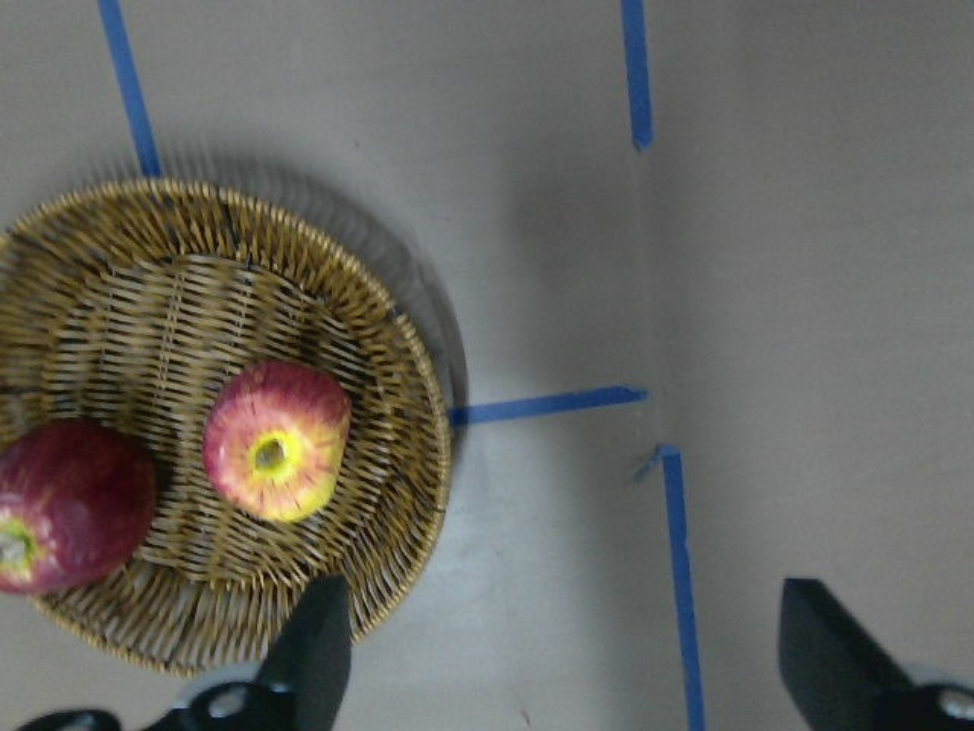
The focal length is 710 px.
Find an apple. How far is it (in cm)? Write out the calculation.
Position in the image: (276, 434)
Endpoints: (256, 515), (292, 363)
Span in the image = sqrt((292 - 256)^2 + (515 - 363)^2) = 156 px
Real span: about 6.8 cm
Depth = focal length * real span / span in the image = 710 * 6.8 / 156 = 30.9 cm
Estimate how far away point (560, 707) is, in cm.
42.3
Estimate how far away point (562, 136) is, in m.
0.336
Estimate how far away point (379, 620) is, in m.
0.358
